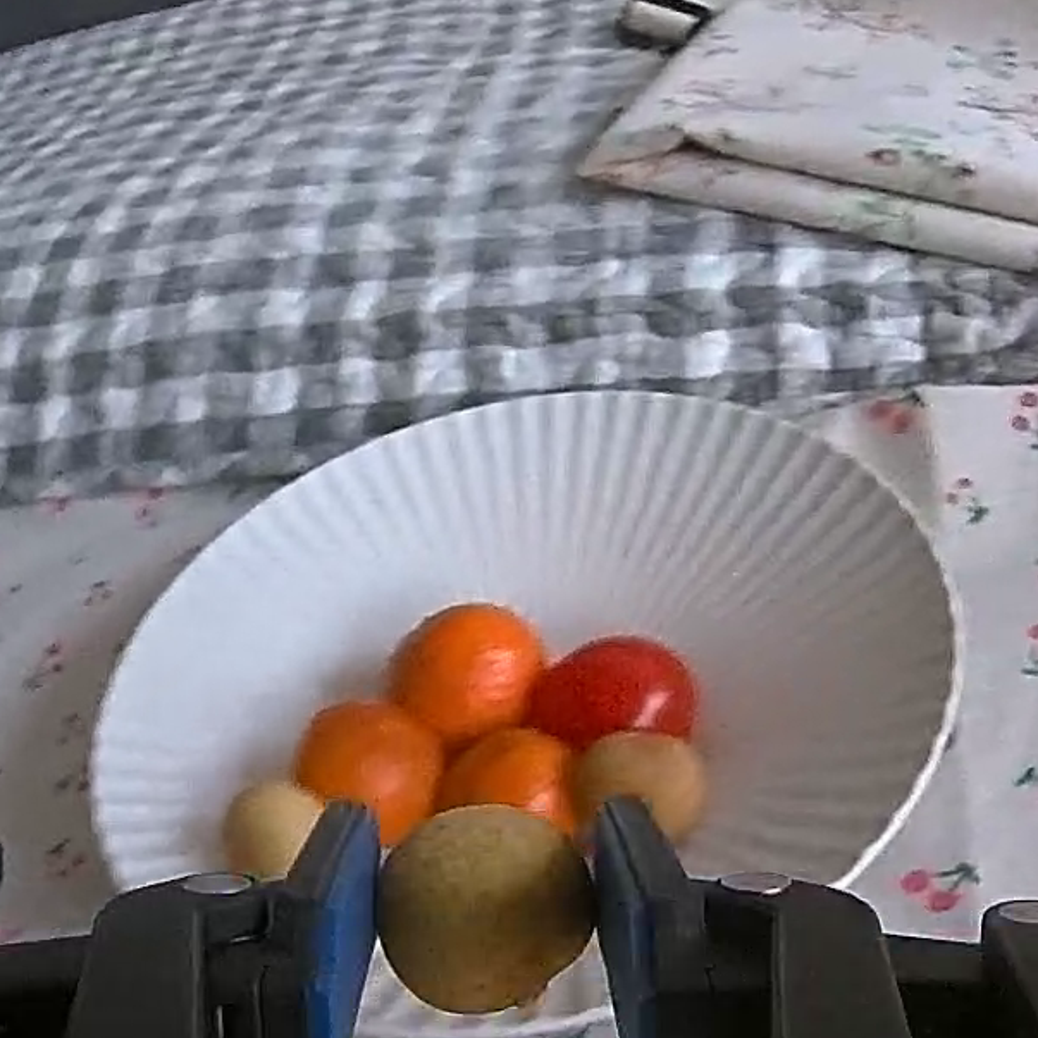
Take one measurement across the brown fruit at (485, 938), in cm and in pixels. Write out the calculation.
True size ~ 2.1 cm
Edge pixels: (485, 806), (485, 1013)
Apparent size = 1013 - 806 = 207 px
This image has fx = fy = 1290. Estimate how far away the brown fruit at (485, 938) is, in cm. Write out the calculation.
Depth = focal length * true size / apparent size = 1290 * 2.1 / 207 = 13.1 cm
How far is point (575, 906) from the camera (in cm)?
12.3
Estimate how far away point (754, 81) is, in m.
0.48
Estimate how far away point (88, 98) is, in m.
0.75
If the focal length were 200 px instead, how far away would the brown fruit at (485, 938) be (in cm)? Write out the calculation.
Depth = focal length * true size / apparent size = 200 * 2.1 / 207 = 2.0 cm
